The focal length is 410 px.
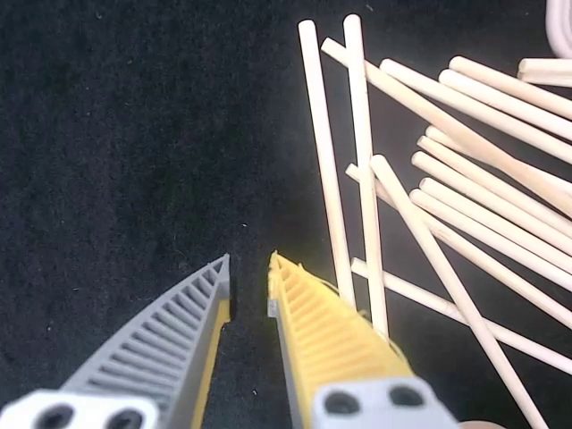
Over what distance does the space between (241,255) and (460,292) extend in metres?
0.09

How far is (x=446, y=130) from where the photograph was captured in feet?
0.49

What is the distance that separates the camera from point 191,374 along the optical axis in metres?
0.09

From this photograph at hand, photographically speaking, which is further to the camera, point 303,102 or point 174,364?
point 303,102

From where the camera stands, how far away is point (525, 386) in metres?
0.16

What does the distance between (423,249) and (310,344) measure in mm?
80

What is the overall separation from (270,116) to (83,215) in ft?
0.27

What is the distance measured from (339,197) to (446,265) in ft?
0.16

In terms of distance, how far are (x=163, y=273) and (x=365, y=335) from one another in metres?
0.09

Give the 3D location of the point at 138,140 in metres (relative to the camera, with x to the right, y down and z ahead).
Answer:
(-0.051, -0.025, 0.153)

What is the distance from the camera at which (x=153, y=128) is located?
0.15 meters

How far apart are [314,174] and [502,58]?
79mm

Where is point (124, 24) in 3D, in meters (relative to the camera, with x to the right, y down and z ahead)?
(-0.055, -0.067, 0.148)

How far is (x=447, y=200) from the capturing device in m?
0.15

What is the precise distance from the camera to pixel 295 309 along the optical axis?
109mm

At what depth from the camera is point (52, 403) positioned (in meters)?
0.07

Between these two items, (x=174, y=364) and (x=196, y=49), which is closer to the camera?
(x=174, y=364)

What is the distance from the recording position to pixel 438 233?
154 millimetres

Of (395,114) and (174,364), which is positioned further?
(395,114)

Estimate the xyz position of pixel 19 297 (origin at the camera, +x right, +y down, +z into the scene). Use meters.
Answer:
(-0.102, 0.035, 0.162)

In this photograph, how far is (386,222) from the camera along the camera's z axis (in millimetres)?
156
